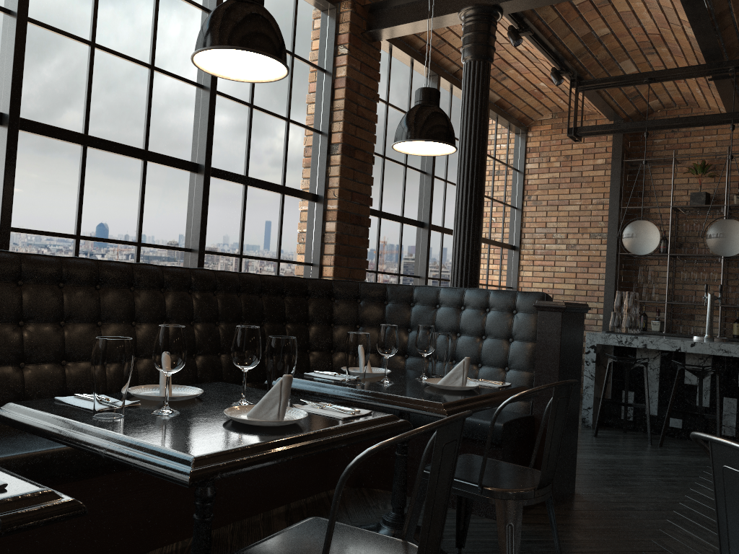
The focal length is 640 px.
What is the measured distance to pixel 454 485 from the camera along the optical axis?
2.39 m

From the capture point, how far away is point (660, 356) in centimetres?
591

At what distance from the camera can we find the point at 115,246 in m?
3.72

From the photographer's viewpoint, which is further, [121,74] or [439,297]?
[439,297]

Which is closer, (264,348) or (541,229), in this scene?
(264,348)

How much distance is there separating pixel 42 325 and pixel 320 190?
9.06 ft

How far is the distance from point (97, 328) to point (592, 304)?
6436mm

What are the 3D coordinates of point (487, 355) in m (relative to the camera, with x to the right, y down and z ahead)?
(0.72, 0.48, 3.89)

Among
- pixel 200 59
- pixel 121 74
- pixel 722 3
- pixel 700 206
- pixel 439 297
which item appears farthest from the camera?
pixel 700 206

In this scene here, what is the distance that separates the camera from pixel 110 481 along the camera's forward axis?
2.49 m

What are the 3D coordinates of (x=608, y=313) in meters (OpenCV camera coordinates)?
(2.93, 0.45, 7.87)

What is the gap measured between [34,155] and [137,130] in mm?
656

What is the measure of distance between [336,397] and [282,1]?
136 inches

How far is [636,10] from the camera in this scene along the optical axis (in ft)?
17.8

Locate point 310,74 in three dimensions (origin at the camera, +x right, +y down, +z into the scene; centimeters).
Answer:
(-47, -160, 507)

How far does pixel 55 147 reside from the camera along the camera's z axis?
11.2ft

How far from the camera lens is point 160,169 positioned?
13.0ft

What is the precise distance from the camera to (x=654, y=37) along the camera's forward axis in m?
5.91

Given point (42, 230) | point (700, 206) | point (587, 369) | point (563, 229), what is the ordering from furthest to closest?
point (563, 229), point (700, 206), point (587, 369), point (42, 230)

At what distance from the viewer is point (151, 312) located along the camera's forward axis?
10.6ft

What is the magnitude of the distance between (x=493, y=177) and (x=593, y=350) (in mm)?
2773

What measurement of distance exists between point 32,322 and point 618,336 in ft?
16.2

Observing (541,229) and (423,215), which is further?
(541,229)
